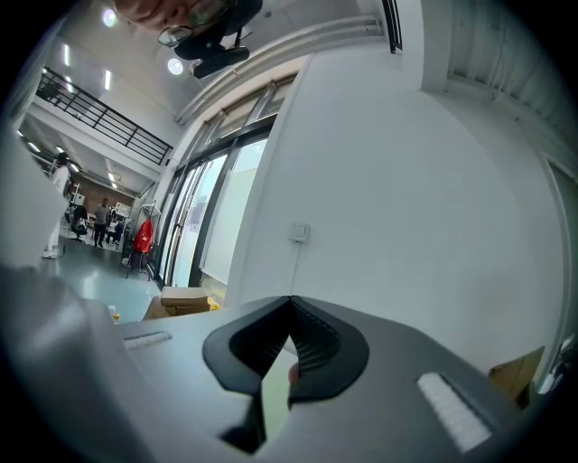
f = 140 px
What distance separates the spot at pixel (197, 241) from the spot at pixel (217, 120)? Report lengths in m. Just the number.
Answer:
3.53
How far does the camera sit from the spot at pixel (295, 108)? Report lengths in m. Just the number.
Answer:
0.92
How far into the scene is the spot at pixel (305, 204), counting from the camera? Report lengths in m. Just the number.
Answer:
0.66
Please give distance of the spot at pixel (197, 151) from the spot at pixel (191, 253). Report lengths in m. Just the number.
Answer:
2.46
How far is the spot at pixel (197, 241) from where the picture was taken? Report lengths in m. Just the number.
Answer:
1.46
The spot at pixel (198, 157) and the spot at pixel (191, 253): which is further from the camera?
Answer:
spot at pixel (198, 157)
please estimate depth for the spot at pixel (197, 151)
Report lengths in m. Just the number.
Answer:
2.52
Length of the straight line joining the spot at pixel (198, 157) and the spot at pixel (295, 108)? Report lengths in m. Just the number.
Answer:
2.34
